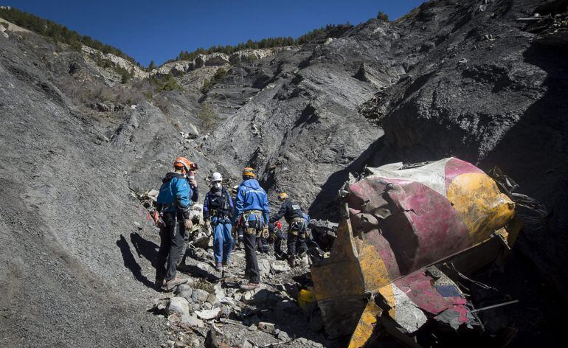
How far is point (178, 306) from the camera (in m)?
3.691
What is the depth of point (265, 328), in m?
3.967
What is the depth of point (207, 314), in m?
3.867
